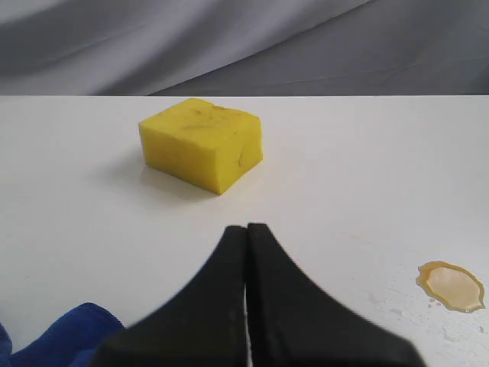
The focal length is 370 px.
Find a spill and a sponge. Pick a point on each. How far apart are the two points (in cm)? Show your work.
Spill: at (452, 286), depth ≈ 32.4 cm
Sponge: at (201, 142), depth ≈ 42.0 cm
Difference across the image ≈ 26.0 cm
Depth difference = 42.0 - 32.4 = 9.6 cm
Total distance = sqrt(difference across the image^2 + depth difference^2) = sqrt(26.0^2 + 9.6^2) = 27.7 cm
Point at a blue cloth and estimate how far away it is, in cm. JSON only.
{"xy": [69, 336], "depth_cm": 25.2}
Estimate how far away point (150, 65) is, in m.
1.14
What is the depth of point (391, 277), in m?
0.33
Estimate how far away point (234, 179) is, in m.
0.45
